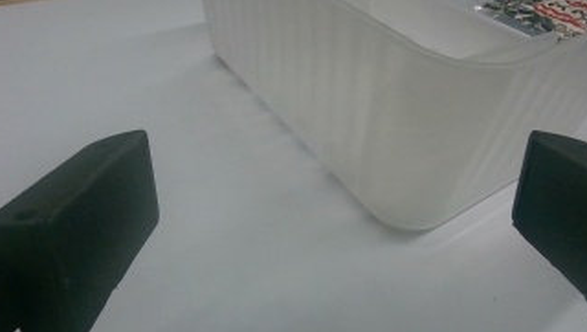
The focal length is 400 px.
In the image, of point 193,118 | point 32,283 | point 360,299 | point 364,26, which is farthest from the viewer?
point 193,118

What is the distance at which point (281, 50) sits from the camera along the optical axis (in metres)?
0.204

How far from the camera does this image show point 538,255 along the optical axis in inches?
6.89

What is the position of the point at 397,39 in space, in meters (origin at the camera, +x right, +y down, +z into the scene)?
(0.034, -0.041, 0.127)

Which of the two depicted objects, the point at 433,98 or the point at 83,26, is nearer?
the point at 433,98

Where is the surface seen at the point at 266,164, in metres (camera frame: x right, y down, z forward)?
(-0.014, -0.001, 0.219)

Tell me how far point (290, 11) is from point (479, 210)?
133 millimetres

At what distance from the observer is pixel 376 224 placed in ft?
0.618

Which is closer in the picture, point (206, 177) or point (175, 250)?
point (175, 250)

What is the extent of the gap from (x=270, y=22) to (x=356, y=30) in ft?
0.237

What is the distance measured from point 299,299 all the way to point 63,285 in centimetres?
10.9

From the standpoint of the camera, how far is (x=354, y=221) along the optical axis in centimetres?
19.0

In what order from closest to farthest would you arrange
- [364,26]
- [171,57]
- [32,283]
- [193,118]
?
[32,283], [364,26], [193,118], [171,57]

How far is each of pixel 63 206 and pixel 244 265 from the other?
0.114 m

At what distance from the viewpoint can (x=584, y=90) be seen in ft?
0.550

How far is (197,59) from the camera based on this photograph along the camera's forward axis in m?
0.304

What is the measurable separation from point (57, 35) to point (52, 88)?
8.3 centimetres

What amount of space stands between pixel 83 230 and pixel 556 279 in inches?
7.18

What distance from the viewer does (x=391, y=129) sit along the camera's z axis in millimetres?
149

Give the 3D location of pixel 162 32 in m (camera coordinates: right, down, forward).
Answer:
(-0.110, -0.113, 0.337)

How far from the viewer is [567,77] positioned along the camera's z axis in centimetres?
14.6

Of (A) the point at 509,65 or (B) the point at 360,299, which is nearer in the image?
(A) the point at 509,65

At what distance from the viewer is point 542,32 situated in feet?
1.054
